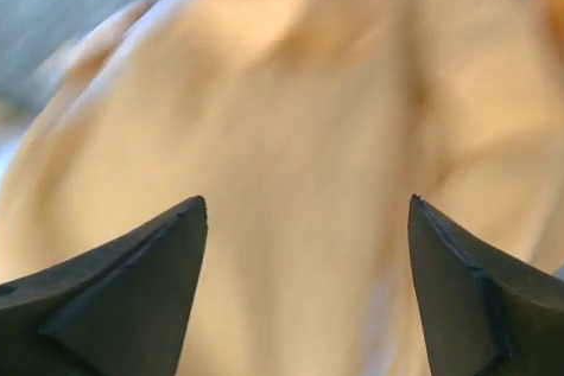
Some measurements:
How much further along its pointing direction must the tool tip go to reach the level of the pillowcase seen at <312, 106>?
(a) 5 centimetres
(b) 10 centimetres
b
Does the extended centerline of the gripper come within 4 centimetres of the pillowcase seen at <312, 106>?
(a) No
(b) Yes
a
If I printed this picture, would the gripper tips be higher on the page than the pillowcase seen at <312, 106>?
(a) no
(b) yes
a
